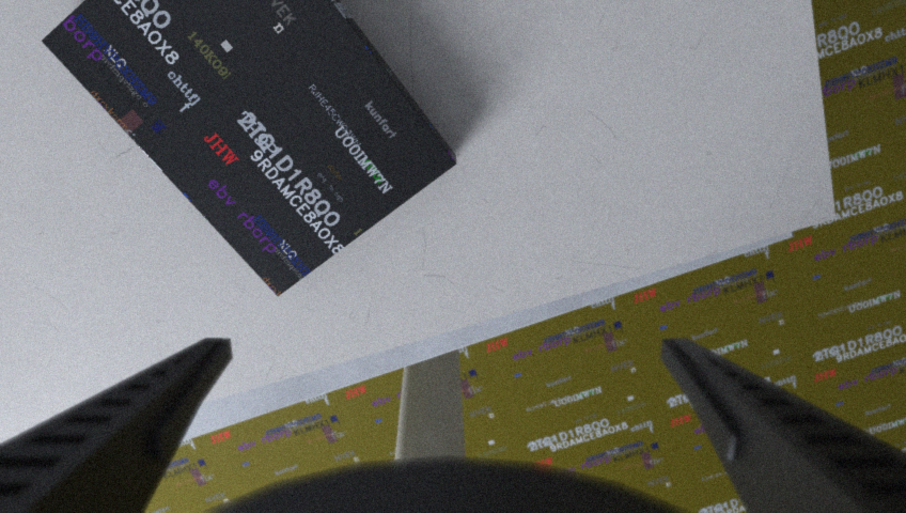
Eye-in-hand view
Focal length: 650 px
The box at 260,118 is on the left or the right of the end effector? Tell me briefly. Hmm, left.
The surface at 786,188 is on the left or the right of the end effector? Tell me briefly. Hmm, right.
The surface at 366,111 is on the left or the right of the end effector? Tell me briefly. Hmm, left.
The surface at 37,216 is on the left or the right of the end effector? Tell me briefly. Hmm, left.
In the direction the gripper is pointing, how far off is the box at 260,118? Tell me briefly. Something like 9.1 inches.
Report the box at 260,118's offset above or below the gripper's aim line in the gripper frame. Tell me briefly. Should be 0.8 inches up.
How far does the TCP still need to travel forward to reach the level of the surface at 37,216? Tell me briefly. Around 10.1 inches forward.
